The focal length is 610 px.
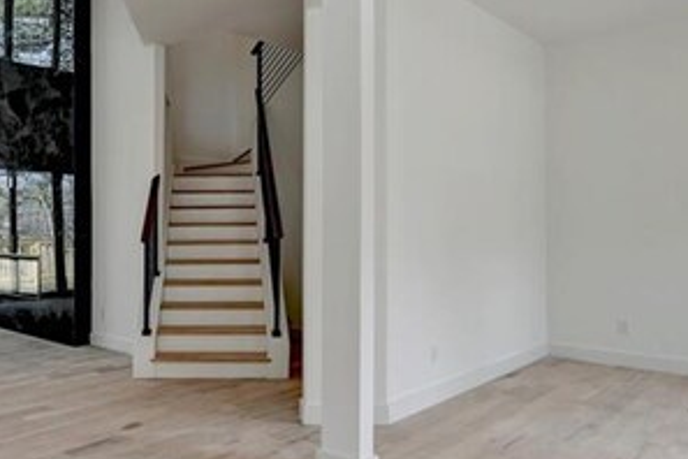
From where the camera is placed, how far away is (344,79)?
2.98 metres

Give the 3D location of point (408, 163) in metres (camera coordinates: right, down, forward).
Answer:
(0.38, -0.44, 4.18)

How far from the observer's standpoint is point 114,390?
168 inches

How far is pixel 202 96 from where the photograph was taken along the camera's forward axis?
8.31 meters

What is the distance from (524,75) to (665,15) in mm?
1086

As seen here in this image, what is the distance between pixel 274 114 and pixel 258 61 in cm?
73

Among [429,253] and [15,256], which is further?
[15,256]

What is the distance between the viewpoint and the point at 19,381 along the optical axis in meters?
4.38

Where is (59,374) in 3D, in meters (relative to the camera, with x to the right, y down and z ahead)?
(-2.35, 1.19, 4.66)

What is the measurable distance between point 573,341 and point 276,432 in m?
3.33

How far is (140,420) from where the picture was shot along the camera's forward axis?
11.9ft

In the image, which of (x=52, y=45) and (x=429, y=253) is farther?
(x=52, y=45)

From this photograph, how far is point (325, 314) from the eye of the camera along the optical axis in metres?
2.99

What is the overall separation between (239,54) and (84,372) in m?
5.11

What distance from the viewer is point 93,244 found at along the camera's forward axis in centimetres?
601

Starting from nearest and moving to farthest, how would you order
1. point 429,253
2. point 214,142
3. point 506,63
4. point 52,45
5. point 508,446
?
point 508,446, point 429,253, point 506,63, point 52,45, point 214,142

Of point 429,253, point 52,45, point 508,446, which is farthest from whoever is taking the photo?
point 52,45

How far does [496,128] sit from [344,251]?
270 cm

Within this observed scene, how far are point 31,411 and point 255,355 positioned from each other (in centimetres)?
181

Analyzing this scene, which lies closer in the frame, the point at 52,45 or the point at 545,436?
the point at 545,436

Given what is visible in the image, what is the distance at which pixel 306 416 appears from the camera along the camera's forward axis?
3.72 metres

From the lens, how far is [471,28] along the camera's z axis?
4874 millimetres

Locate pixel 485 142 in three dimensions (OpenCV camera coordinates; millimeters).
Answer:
(1041, -677, 5051)
